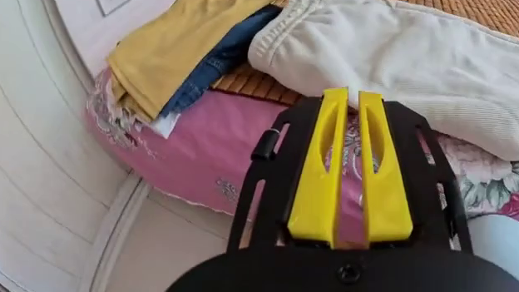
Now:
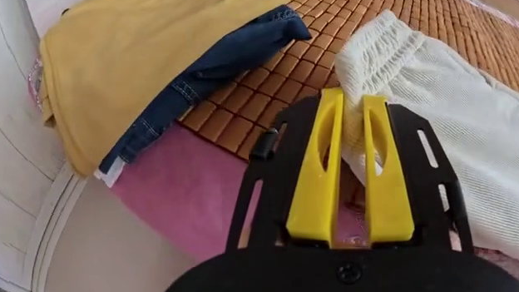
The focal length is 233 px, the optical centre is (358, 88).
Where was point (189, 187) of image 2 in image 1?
[220, 118]
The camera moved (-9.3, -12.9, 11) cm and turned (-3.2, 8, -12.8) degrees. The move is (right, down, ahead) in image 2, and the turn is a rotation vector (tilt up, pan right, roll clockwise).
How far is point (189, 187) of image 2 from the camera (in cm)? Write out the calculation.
In image 1: (220, 118)
Lens distortion: too large to triangulate
Depth ≈ 19.5 cm
